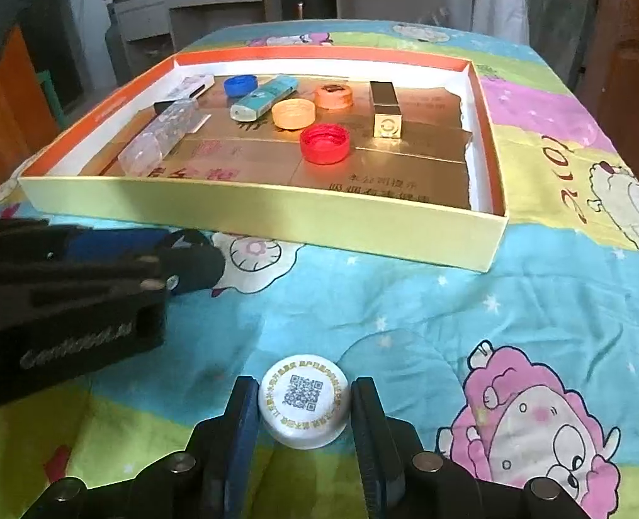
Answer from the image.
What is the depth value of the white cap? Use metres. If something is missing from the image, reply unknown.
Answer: 0.112 m.
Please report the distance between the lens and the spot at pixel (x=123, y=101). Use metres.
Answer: 0.300 m.
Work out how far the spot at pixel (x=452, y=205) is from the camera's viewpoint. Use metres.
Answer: 0.203 m.
